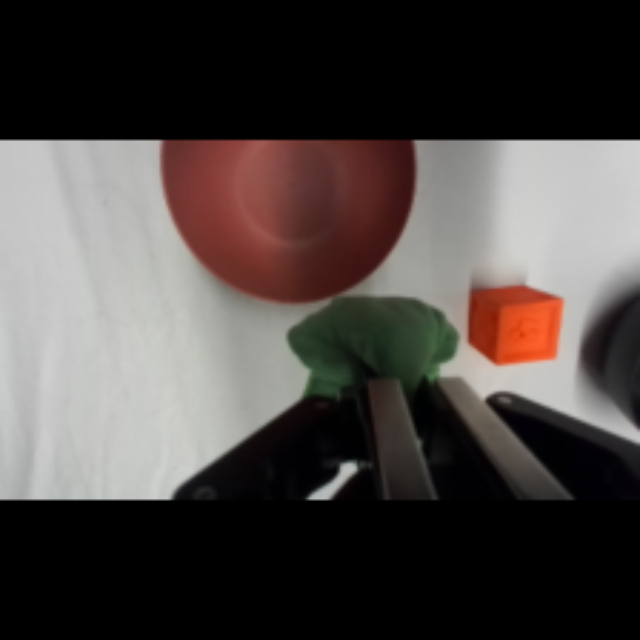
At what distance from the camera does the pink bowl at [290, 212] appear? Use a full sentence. The z-distance from the camera to the pink bowl at [290, 212] is 297mm.
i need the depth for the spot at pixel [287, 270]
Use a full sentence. By my estimate, the spot at pixel [287, 270] is 291mm from the camera.
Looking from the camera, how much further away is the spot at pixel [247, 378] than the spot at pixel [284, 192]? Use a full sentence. Relative to the camera, the spot at pixel [247, 378] is deeper than the spot at pixel [284, 192] by 52mm.
